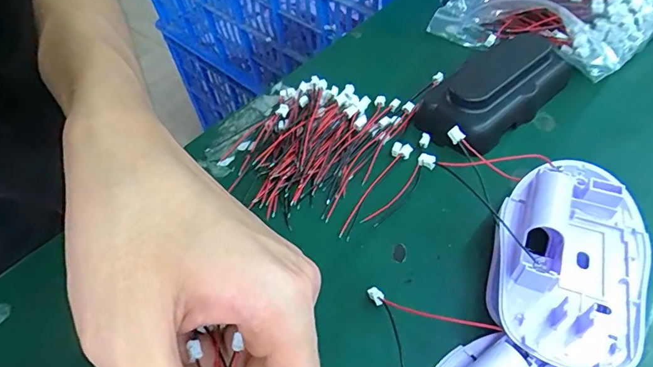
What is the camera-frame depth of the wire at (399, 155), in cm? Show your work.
Edges: (400, 143), (340, 237)
Physical size across the view: about 6.1 cm
Size in pixels = sqrt((400 - 340)^2 + (237 - 143)^2) = 112 px
Focal length: about 450 px
Depth = focal length * physical size / size in pixels = 450 * 6.1 / 112 = 24.5 cm
